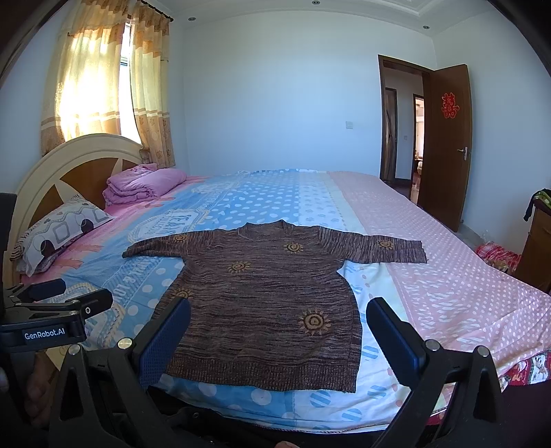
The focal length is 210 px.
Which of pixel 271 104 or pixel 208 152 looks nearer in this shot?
pixel 271 104

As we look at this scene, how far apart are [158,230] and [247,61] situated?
93.67 inches

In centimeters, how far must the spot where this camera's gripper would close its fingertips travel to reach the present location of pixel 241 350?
23.3

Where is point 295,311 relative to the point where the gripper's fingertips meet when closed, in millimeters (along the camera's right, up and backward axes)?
(31, -97, -236)

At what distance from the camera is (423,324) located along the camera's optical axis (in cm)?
30.5

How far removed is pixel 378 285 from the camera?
1.340 feet

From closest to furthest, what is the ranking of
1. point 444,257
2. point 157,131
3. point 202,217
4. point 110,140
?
1. point 444,257
2. point 202,217
3. point 110,140
4. point 157,131

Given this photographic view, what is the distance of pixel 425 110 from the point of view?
2.011 meters

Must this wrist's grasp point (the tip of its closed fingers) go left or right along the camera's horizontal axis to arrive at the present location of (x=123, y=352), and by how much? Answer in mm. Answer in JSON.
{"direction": "left", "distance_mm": 62}

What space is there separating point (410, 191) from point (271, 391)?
14.466 ft

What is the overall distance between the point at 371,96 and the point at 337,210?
2.166 meters

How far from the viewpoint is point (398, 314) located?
339 millimetres

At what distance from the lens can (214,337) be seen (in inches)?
12.63

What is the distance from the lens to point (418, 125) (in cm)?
332.6

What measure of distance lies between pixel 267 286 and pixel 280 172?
1321 mm

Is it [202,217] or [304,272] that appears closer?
[304,272]

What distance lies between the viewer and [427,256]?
47.8cm

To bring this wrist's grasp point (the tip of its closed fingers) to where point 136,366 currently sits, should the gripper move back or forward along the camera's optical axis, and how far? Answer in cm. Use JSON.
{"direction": "back", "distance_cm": 7.3}

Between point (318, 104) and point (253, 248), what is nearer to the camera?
point (253, 248)

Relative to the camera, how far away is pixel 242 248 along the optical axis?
57.8 cm

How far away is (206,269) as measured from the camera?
1.608 feet

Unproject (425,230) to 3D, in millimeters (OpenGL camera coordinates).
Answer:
(531, 26, -623)

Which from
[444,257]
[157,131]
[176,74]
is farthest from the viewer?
[176,74]

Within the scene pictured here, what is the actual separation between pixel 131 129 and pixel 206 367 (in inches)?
71.32

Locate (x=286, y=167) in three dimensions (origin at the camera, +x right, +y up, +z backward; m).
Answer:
(0.106, 0.843, -2.457)

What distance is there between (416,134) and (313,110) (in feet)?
9.614

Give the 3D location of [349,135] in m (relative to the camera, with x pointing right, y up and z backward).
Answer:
(0.859, 1.224, -2.217)
